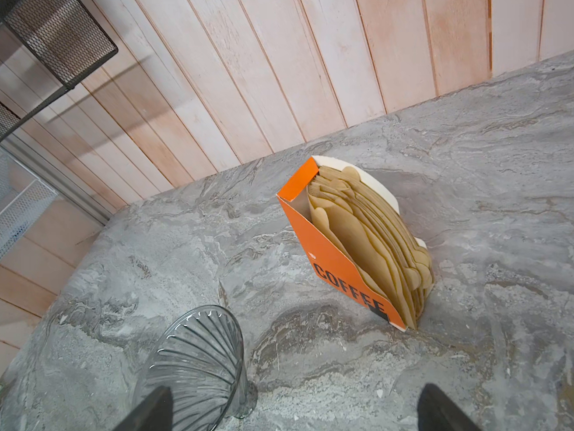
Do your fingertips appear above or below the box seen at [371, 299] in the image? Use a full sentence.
In the image, the fingertips are below the box seen at [371, 299].
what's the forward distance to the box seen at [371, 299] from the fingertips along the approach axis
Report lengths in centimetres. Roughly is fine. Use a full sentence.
Projected onto the approach axis, the distance from the fingertips to the box seen at [371, 299] comes to 14 cm.
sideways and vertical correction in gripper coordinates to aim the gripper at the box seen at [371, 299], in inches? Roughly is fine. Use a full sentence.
The alignment correction needed for the box seen at [371, 299] in the tool frame is 3 in right and 3 in down.
